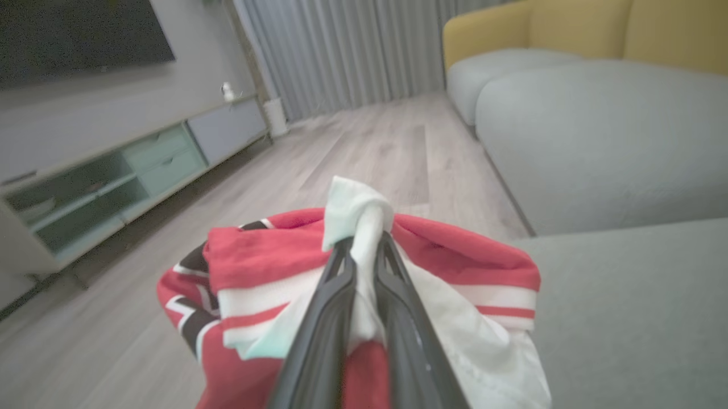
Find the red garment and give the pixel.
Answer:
(455, 250)

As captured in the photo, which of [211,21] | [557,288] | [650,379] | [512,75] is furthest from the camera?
[211,21]

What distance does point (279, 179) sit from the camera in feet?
5.96

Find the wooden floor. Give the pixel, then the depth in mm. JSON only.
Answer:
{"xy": [369, 153], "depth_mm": 1846}

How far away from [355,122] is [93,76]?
75.62 inches

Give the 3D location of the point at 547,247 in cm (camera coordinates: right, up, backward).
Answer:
(19.6, -3.2, -29.4)

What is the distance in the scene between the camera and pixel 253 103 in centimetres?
247.9

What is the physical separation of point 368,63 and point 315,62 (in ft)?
2.07

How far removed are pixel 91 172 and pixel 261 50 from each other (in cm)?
256.7

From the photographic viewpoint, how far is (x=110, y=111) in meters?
1.62

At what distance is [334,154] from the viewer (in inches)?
78.91

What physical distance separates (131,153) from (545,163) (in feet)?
6.00

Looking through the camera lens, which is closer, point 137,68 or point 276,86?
point 137,68

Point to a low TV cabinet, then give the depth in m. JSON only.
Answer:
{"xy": [114, 175], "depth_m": 1.433}

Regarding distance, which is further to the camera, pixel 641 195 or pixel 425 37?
pixel 425 37

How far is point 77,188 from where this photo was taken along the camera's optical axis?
132.4 centimetres

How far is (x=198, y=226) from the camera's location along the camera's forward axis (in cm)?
148.0

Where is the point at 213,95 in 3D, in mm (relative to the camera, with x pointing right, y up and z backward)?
(-1335, 1089, -2428)

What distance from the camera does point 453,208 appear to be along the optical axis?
1071mm

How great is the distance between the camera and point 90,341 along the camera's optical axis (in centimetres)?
89.5
